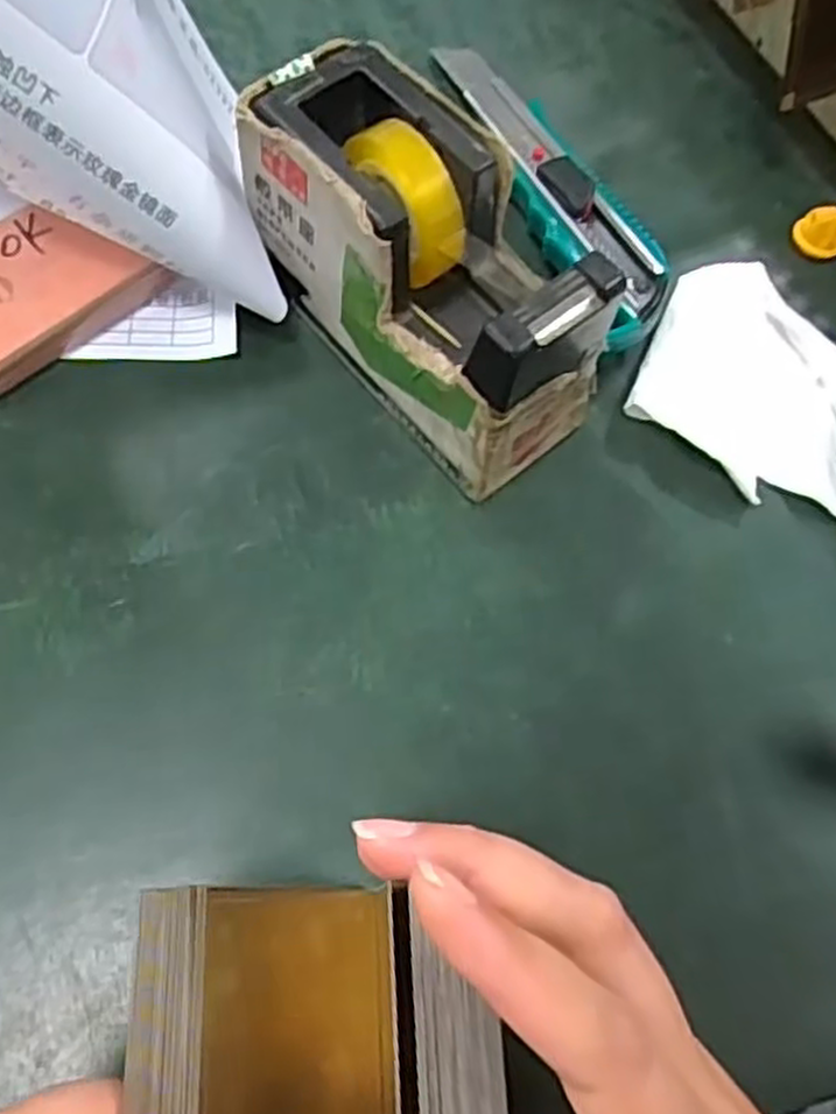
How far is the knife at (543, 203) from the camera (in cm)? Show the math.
Opposite edges: (446, 47), (644, 337)
Physical size across the line of sight: about 14.2 cm
Size in the image = sqrt((644 - 446)^2 + (337 - 47)^2) = 351 px
Focal length: about 870 px
Distance = focal length * physical size / size in the image = 870 * 14.2 / 351 = 35.2 cm
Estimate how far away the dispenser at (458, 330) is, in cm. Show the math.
Opposite edges: (255, 81), (572, 433)
Physical size across the line of sight: about 16.3 cm
Size in the image = sqrt((572 - 255)^2 + (433 - 81)^2) = 474 px
Distance = focal length * physical size / size in the image = 870 * 16.3 / 474 = 29.9 cm
